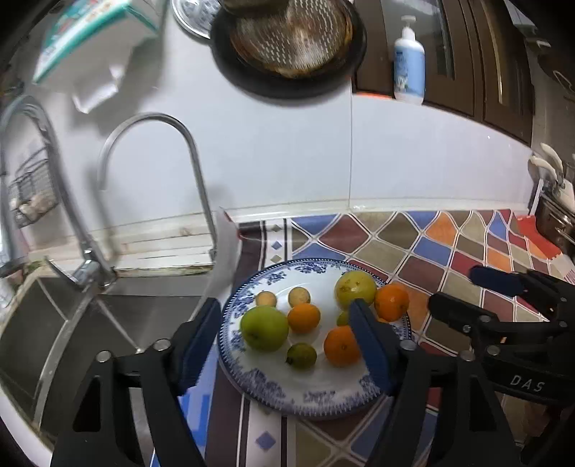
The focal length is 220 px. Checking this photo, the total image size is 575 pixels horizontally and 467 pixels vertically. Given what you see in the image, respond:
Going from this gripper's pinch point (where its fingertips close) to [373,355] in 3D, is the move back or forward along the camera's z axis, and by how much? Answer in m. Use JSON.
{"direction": "back", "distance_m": 0.052}

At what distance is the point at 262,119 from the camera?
0.30m

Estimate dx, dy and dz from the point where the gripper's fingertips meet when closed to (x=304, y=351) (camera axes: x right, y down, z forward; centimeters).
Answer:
(1.9, 6.6, 5.9)

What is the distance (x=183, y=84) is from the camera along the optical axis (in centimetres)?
24.9

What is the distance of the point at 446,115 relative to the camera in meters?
0.28

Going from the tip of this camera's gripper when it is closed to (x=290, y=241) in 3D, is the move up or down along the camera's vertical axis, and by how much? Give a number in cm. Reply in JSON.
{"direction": "up", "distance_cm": 4.0}

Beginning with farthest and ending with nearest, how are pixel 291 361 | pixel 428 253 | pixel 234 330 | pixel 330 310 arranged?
pixel 428 253, pixel 330 310, pixel 234 330, pixel 291 361

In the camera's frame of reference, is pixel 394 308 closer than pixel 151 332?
Yes

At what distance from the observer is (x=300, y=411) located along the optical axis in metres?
0.15

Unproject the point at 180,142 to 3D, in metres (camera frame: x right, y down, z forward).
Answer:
(-0.170, -0.166, 0.305)

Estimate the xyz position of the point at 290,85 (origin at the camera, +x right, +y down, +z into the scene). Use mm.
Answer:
(8, -220, 249)

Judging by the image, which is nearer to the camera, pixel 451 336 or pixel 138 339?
pixel 451 336

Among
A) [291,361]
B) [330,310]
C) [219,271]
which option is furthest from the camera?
[219,271]

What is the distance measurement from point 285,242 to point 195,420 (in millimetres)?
303

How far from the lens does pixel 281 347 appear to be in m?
0.21

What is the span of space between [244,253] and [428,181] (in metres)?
0.38

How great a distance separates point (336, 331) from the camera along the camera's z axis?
7.66 inches

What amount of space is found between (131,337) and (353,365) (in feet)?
1.00

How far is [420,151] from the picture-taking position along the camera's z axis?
1.072 feet

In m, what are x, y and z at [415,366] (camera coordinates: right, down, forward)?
(0.047, 0.044, 0.060)

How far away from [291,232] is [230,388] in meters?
0.26

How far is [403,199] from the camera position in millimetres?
381

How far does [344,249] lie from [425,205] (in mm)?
210

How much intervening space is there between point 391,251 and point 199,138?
0.37m

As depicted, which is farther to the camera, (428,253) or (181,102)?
(428,253)

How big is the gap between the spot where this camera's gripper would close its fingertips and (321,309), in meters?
0.14

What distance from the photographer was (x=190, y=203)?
368mm
